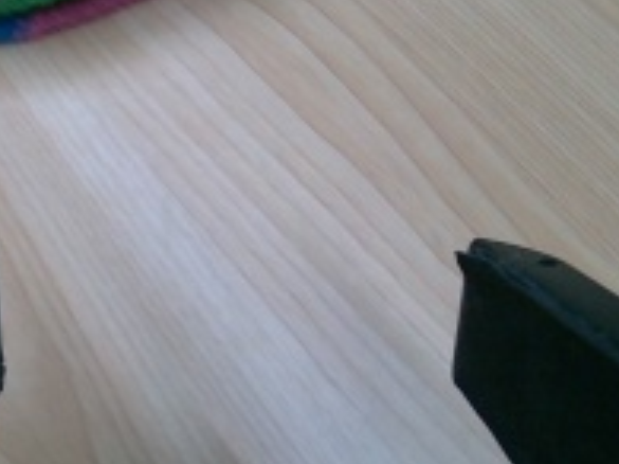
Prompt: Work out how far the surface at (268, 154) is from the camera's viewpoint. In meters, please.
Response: roughly 0.178 m

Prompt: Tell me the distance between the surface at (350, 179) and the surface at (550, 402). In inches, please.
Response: roughly 4.2 in

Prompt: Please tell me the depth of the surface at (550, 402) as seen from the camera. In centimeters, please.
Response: roughly 8.4 cm

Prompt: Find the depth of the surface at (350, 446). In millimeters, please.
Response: roughly 154 mm

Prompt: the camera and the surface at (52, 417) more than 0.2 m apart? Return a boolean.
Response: false

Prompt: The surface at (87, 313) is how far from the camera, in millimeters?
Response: roughly 145 mm

